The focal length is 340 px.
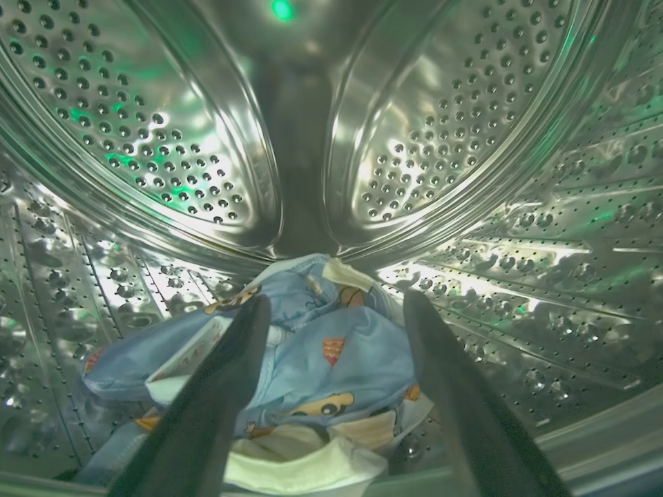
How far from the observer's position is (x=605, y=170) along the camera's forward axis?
232 mm

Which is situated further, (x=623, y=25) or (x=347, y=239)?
(x=347, y=239)

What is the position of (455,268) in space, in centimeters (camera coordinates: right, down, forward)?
(11.7, 1.9, 31.7)

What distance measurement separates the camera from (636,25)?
20.7 cm

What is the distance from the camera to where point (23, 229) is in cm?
24.8

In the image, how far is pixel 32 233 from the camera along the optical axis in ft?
0.830

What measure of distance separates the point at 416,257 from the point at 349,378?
0.207 metres

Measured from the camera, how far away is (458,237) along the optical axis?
326 mm

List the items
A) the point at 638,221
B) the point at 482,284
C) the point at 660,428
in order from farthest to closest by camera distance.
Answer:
the point at 482,284 > the point at 638,221 > the point at 660,428

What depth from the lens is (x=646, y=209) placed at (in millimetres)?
207

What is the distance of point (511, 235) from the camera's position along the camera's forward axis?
0.940ft

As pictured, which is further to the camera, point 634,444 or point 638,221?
point 638,221

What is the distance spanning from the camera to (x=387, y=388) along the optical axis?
0.535 feet

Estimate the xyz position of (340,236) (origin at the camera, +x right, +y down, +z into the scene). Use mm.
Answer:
(9, -12, 351)

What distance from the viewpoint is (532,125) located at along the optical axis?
10.83 inches

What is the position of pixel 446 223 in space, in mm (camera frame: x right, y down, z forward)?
(113, -24, 330)

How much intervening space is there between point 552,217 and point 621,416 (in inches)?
7.12

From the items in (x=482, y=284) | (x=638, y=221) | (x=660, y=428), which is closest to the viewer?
(x=660, y=428)

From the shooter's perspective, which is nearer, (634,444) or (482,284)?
(634,444)

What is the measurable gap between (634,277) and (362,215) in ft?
0.724

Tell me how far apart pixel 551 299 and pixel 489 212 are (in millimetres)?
100

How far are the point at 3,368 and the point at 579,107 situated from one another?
42.4 centimetres

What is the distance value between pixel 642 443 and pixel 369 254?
265 millimetres
